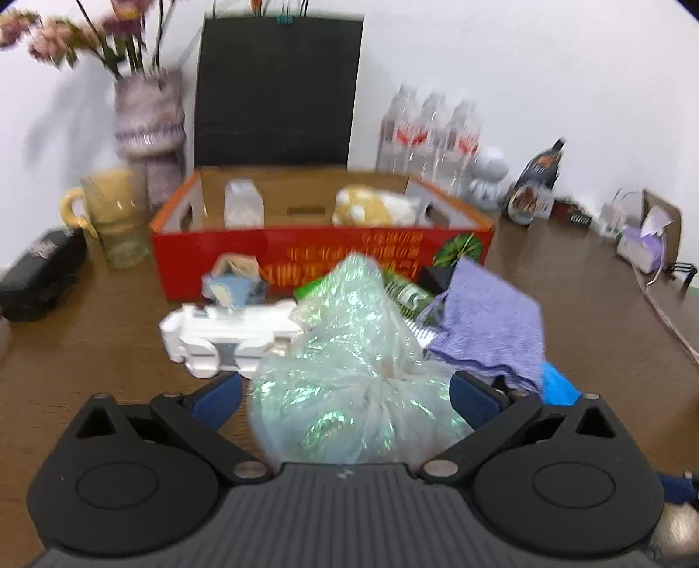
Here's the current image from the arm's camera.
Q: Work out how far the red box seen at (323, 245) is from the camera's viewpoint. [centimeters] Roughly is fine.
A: 27 cm
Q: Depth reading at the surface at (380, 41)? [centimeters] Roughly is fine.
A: 48 cm
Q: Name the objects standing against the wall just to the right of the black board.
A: clear plastic bottles
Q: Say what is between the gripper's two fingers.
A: a crinkled translucent plastic bag
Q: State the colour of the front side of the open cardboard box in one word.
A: red
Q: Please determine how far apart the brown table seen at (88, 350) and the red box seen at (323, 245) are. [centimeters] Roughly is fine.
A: 22 cm
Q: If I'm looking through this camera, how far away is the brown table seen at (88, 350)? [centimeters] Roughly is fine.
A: 20 cm
